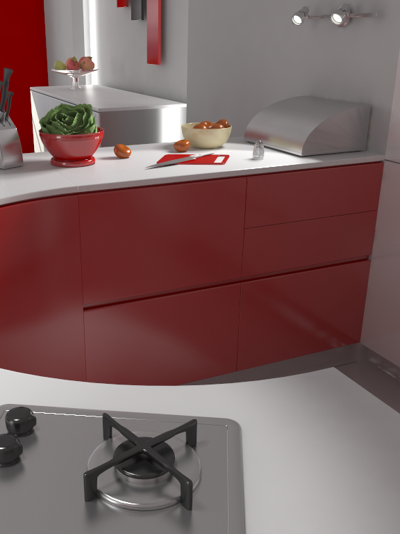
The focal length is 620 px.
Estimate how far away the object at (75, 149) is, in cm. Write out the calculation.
Edge pixels: (39, 135), (104, 132)
True size: about 23.0 cm
Size in pixels = sqrt((104 - 39)^2 + (135 - 132)^2) = 65 px
Depth = focal length * true size / size in pixels = 620 * 23.0 / 65 = 219.4 cm
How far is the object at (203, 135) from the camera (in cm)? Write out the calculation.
Edge pixels: (181, 131), (229, 136)
True size: about 19.4 cm
Size in pixels = sqrt((229 - 181)^2 + (136 - 131)^2) = 48 px
Depth = focal length * true size / size in pixels = 620 * 19.4 / 48 = 250.6 cm
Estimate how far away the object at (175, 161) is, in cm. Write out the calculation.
Edge pixels: (145, 168), (214, 153)
True size: about 25.3 cm
Size in pixels = sqrt((214 - 145)^2 + (168 - 153)^2) = 71 px
Depth = focal length * true size / size in pixels = 620 * 25.3 / 71 = 220.9 cm
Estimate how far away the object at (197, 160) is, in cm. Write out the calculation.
Edge pixels: (158, 160), (228, 158)
True size: about 25.3 cm
Size in pixels = sqrt((228 - 158)^2 + (160 - 158)^2) = 70 px
Depth = focal length * true size / size in pixels = 620 * 25.3 / 70 = 224.1 cm
